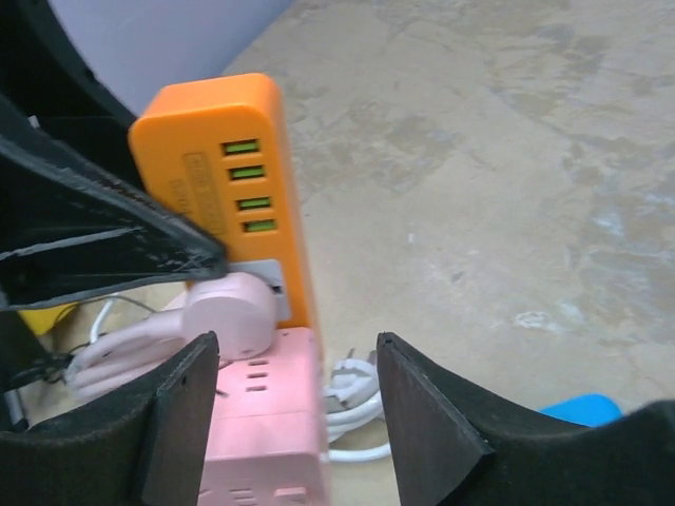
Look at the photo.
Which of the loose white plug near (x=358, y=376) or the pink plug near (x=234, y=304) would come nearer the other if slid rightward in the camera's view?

the pink plug

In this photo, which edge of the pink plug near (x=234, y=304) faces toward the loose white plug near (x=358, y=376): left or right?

right

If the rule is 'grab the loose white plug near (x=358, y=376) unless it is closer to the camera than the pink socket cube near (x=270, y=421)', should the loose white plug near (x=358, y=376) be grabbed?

yes

